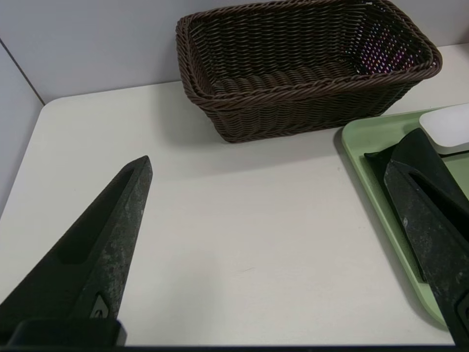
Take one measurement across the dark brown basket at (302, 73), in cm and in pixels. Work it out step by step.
Physical size ≈ 29.7 cm
Edges: (182, 82), (434, 44)
Apparent size = √((434 - 182)² + (82 - 44)²) = 255 px
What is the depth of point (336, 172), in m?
0.38
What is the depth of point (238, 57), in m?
0.48
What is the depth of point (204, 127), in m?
0.45
